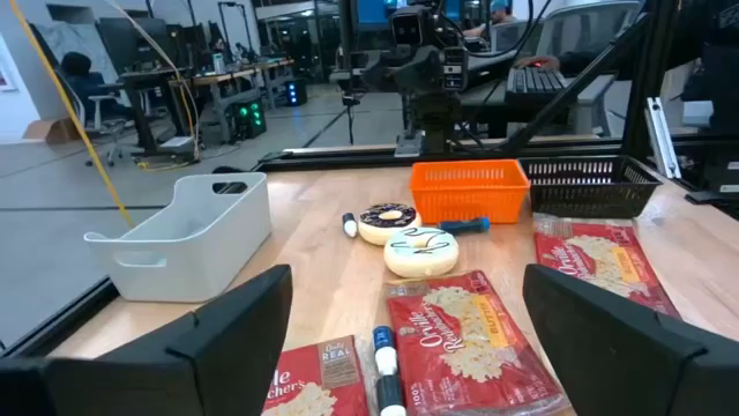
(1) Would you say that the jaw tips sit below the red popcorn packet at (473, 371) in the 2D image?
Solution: no
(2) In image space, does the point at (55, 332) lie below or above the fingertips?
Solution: below
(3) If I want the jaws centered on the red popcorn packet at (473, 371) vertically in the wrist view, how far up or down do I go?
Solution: down: 5.7 inches
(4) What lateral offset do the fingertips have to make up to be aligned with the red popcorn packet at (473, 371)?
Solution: right: 2.5 inches
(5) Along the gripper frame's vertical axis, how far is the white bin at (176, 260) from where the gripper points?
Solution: down: 4.7 inches
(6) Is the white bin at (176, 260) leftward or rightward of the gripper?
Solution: left
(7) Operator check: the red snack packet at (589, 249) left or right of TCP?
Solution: right
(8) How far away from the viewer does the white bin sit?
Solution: 14.8 inches
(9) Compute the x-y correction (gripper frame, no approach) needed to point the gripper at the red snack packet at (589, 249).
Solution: right: 8.8 inches, then down: 4.7 inches
